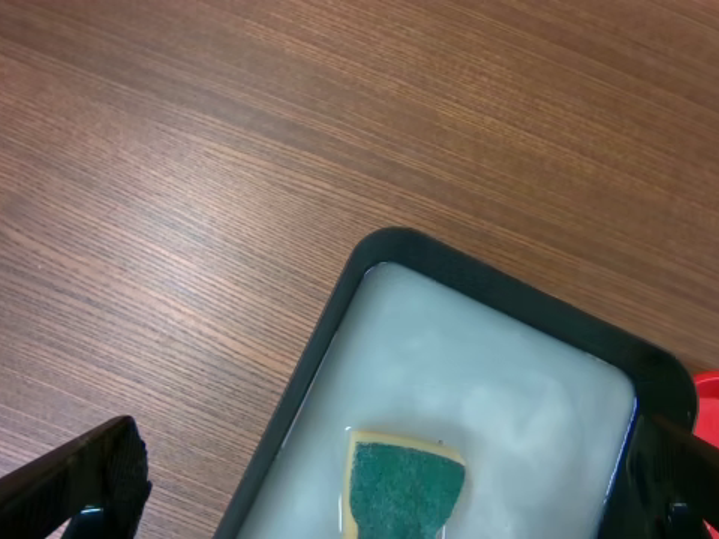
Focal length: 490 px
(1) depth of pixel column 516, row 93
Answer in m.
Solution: That's 0.313 m.
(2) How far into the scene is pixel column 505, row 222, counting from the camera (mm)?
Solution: Depth: 291 mm.
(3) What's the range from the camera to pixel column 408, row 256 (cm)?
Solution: Looks like 26.2 cm.
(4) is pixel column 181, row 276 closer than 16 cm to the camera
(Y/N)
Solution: N
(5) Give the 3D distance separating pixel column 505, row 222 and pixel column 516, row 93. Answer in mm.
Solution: Estimated: 91 mm.
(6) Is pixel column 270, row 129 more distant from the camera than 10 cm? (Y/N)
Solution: Y
